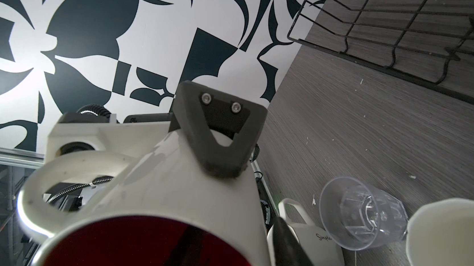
In the pointing direction, the distance still to close between the jaws and the cup near x=465, y=236 is 5.3 centimetres.
Judging by the wrist camera, the tool tip reaches alignment with the cup near x=465, y=236 by moving down.
The lateral shift required before the jaws line up with the cup near x=465, y=236 is 21.1 centimetres to the right.
